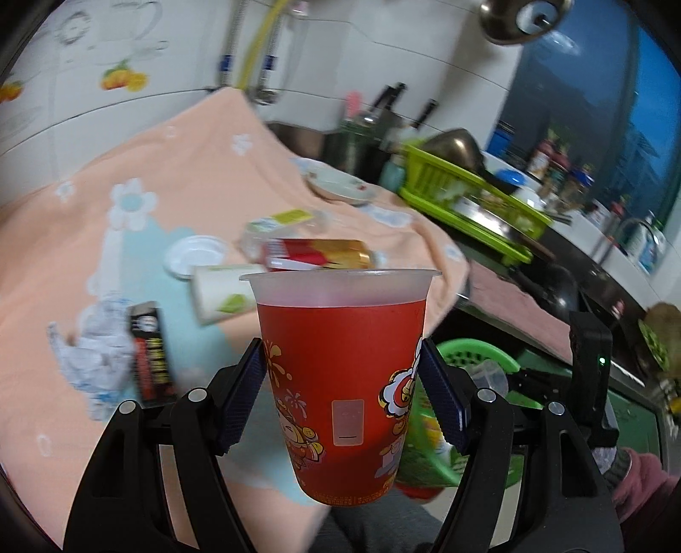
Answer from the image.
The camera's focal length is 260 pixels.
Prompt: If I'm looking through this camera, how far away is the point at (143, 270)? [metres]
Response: I'd say 0.298 m.

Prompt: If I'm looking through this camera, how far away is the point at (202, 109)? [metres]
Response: I'd say 0.396 m.

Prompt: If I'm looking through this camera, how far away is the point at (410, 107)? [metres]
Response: I'd say 0.736 m.

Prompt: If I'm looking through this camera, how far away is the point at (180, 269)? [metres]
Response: I'd say 0.315 m.

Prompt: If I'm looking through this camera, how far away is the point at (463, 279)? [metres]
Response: I'd say 0.472 m.

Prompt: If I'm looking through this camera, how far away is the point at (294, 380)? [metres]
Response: I'd say 0.090 m.

